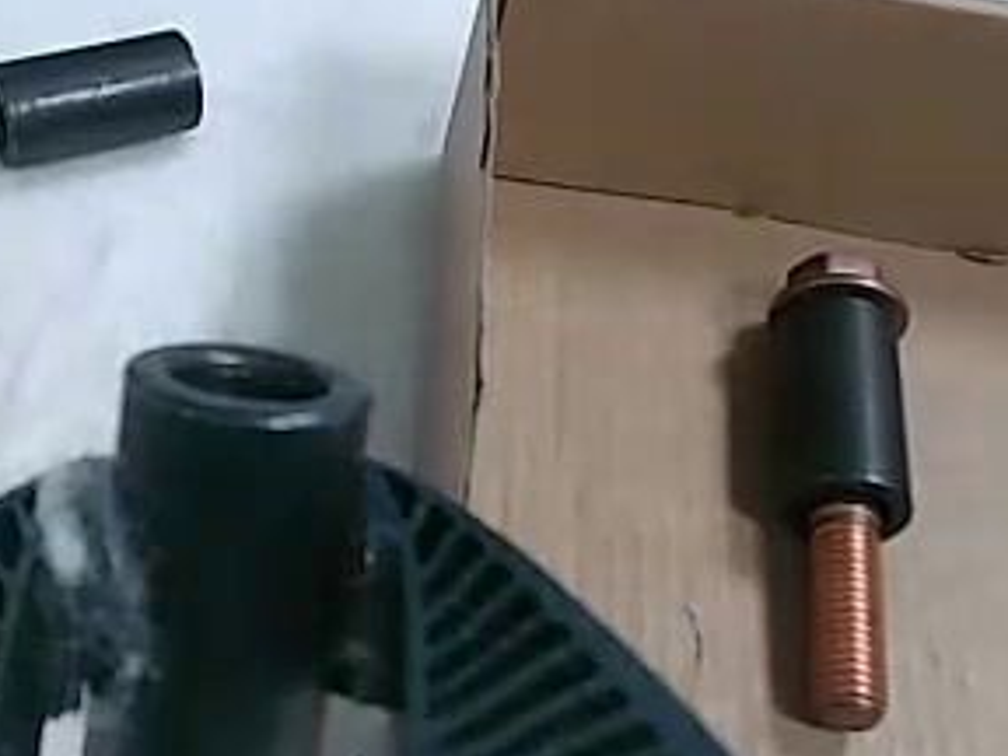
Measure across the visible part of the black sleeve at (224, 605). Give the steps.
True span ~ 2.3 cm
Opposite edges: (64, 598), (351, 611)
Apparent span = sqrt((351 - 64)**2 + (611 - 598)**2) = 287 px
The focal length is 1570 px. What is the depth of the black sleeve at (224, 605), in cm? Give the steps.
Distance from the camera = focal length * true span / apparent span = 1570 * 2.3 / 287 = 12.6 cm
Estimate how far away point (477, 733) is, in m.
0.098
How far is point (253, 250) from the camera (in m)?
0.267
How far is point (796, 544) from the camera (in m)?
0.238
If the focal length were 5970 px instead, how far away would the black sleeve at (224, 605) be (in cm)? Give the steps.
Distance from the camera = focal length * true span / apparent span = 5970 * 2.3 / 287 = 47.8 cm
